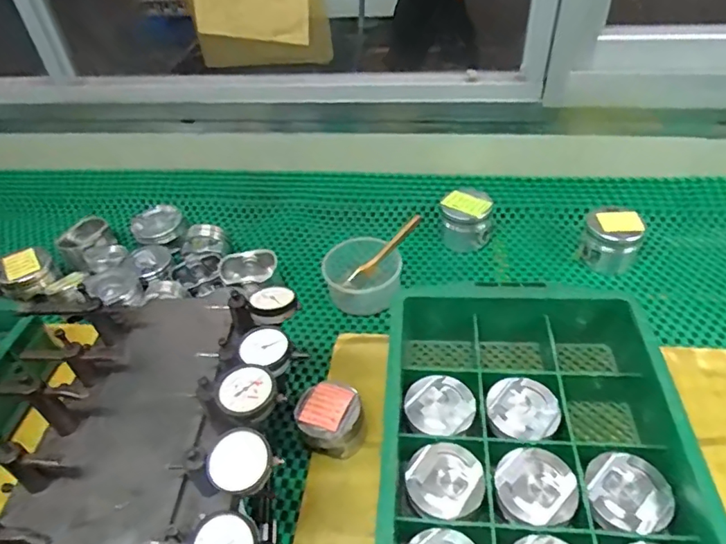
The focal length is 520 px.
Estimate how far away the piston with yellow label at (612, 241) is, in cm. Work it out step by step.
Edges: (612, 207), (612, 275)
Physical size ≈ 11.4 cm
Size in pixels = 275 - 207 = 68 px
Depth = focal length × physical size / size in pixels = 520 × 11.4 / 68 = 87.2 cm
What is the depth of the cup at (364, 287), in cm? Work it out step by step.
Edges: (321, 272), (401, 272)
Physical size ≈ 13.2 cm
Size in pixels = 401 - 321 = 80 px
Depth = focal length × physical size / size in pixels = 520 × 13.2 / 80 = 85.8 cm
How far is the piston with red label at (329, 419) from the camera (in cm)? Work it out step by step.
Edges: (329, 381), (329, 456)
Physical size ≈ 9.6 cm
Size in pixels = 456 - 381 = 75 px
Depth = focal length × physical size / size in pixels = 520 × 9.6 / 75 = 66.6 cm
